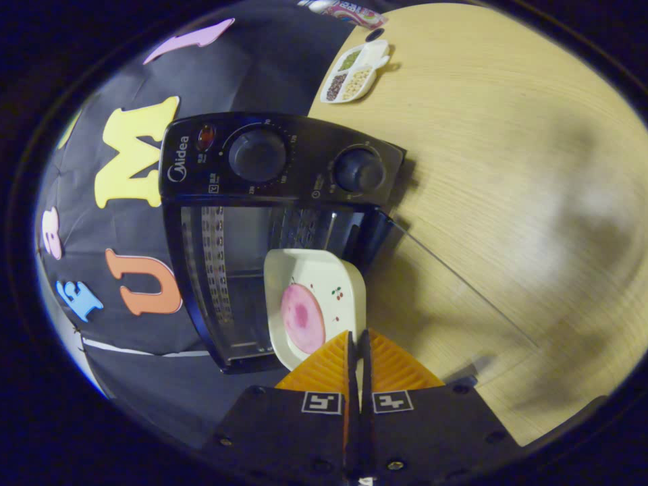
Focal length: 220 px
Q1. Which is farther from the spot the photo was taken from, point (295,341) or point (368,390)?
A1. point (295,341)

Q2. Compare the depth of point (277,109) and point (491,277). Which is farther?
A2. point (277,109)

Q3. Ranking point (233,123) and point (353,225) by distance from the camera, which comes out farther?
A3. point (353,225)

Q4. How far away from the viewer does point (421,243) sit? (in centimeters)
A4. 17.9 centimetres

